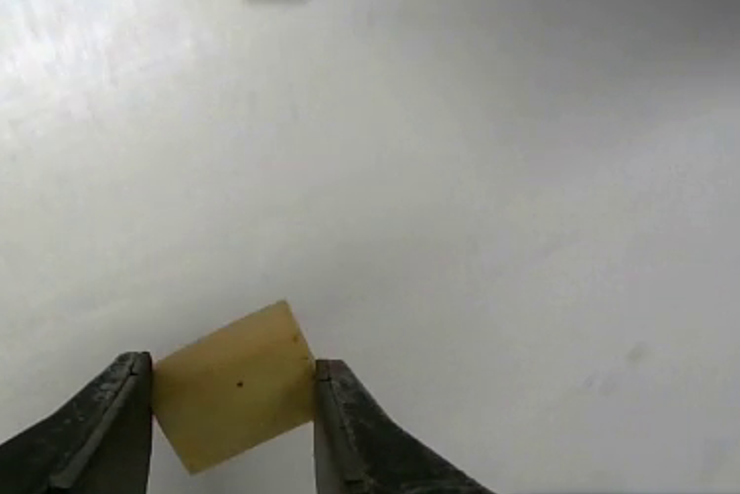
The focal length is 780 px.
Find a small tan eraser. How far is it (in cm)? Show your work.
Position in the image: (229, 386)
Endpoints: (161, 424), (310, 353)
Apparent size = √((310 - 161)² + (424 - 353)²) = 165 px
True size ≈ 3.0 cm
Depth = focal length × true size / apparent size = 780 × 3.0 / 165 = 14.2 cm
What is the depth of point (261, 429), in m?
0.145
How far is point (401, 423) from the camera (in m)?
0.255
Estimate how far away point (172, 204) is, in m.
0.231
